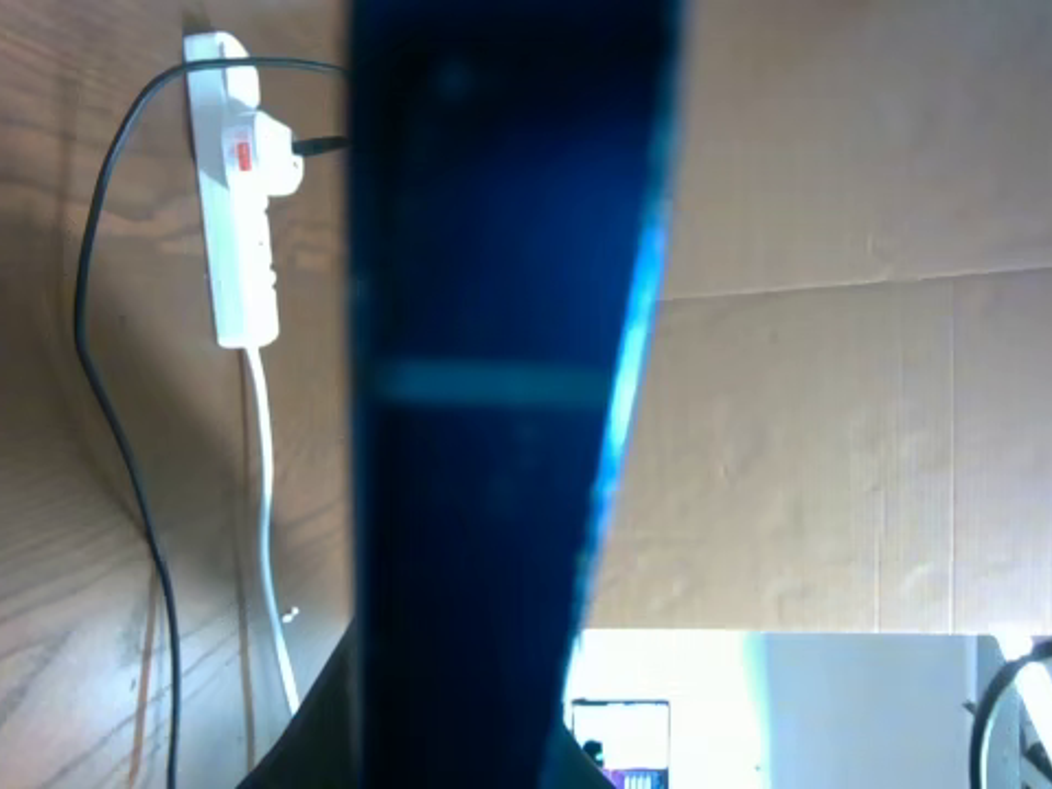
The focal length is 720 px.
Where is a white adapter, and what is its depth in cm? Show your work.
Position in the image: (248, 165)
Opposite edges: (237, 69), (269, 341)
Size in the image = √((269 - 237)² + (341 - 69)²) = 274 px
True size ≈ 18.6 cm
Depth = focal length × true size / size in the image = 720 × 18.6 / 274 = 48.9 cm
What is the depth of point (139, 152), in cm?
41.0
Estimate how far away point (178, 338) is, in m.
0.44
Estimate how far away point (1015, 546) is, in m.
0.79
